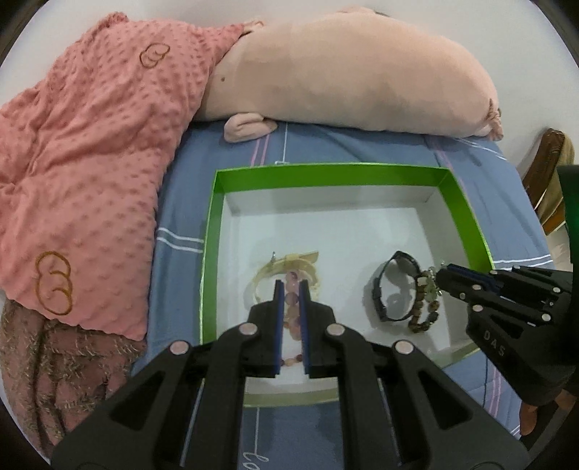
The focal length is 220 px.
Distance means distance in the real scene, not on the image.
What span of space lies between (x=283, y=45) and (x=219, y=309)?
37.8 centimetres

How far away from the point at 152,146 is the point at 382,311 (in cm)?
35.2

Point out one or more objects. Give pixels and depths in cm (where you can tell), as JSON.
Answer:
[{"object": "black watch", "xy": [393, 289], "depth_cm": 22.1}, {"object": "long pale pink plush toy", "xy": [347, 69], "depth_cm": 26.1}, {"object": "coral dotted blanket", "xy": [90, 152]}, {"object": "blue striped bed sheet", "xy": [362, 145], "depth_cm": 33.0}, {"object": "brown bead bracelet", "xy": [422, 304]}, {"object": "green-walled box", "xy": [467, 213], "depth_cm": 19.4}]

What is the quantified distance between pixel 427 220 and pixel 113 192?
39.6 cm

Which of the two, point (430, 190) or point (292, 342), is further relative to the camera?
point (430, 190)

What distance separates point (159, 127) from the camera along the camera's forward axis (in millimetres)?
247

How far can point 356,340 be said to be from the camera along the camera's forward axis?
0.236 ft

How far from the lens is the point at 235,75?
28.9 centimetres

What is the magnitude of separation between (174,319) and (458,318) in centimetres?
32.6

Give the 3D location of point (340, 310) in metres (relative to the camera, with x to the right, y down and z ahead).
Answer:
(0.052, 0.081, 0.213)

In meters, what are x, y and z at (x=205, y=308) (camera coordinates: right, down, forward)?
(-0.062, 0.058, 0.150)

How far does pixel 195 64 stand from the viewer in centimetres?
25.7

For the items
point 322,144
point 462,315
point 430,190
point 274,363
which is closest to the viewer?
point 274,363

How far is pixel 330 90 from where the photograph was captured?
282 millimetres

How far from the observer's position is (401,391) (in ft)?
0.17

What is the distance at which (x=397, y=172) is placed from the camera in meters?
0.22

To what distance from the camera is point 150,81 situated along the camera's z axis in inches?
8.52

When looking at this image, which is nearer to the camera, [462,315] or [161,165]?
[462,315]
